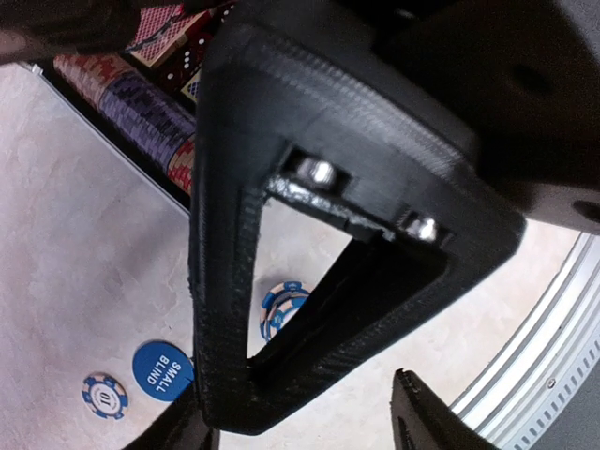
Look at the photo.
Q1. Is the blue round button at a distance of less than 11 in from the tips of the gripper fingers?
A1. yes

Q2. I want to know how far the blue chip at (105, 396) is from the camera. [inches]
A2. 8.1

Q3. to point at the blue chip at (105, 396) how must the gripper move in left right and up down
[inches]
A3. 6.1 to the left, 4.9 down

